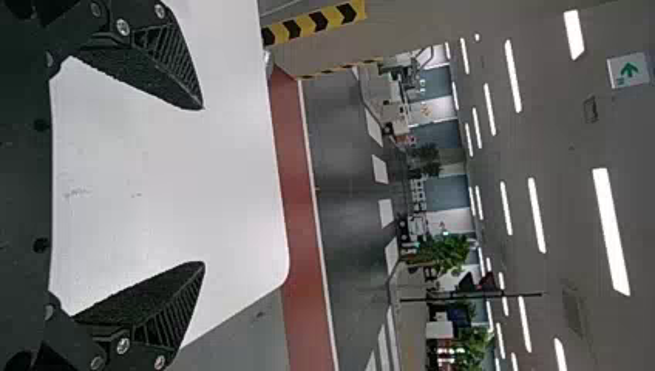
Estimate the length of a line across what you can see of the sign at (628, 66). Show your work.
Real size ~ 21.5 cm
Opposite edges: (626, 56), (632, 85)
Size in pixels = sqrt((632 - 626)**2 + (85 - 56)**2) = 30 px
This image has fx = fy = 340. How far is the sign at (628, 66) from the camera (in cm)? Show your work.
Distance from the camera = focal length * real size / size in pixels = 340 * 21.5 / 30 = 243.7 cm
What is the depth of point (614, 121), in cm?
301.8
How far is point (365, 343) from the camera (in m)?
4.098
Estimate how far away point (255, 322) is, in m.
1.867
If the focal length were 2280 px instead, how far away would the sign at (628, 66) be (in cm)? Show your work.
Distance from the camera = focal length * real size / size in pixels = 2280 * 21.5 / 30 = 1634.0 cm
